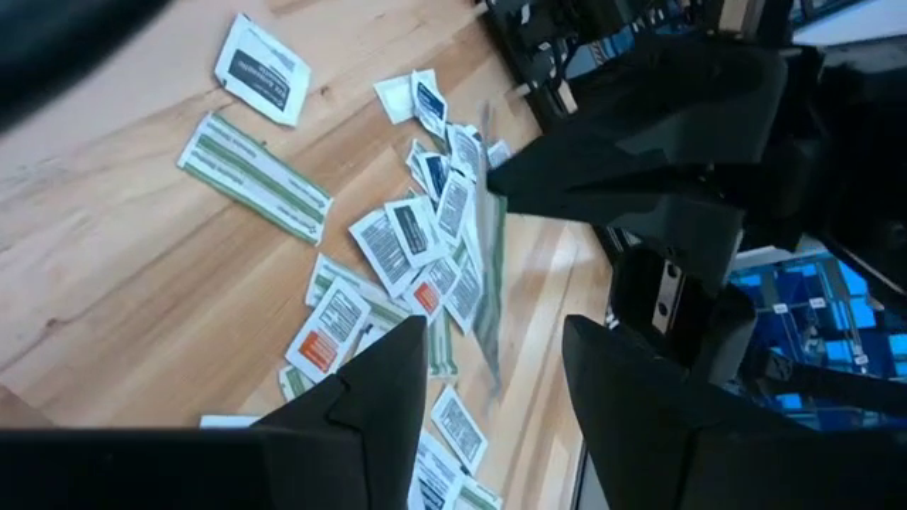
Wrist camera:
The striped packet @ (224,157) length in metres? Approximately 0.083 metres
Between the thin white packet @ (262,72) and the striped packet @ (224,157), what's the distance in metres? Approximately 0.066 metres
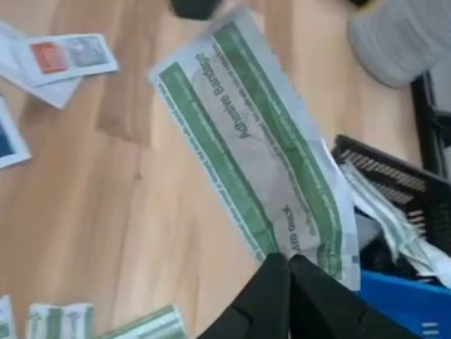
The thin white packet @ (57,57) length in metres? Approximately 0.061 metres
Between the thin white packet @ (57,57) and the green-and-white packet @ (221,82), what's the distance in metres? Approximately 0.210 metres
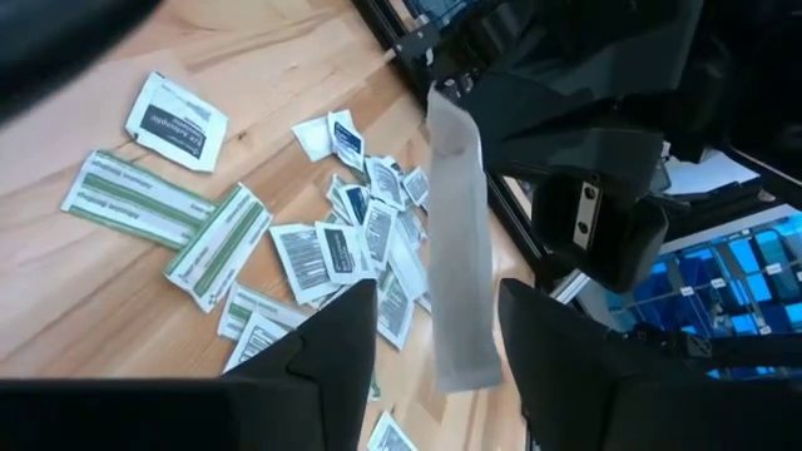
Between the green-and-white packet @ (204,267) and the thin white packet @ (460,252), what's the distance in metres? Approximately 0.179 metres
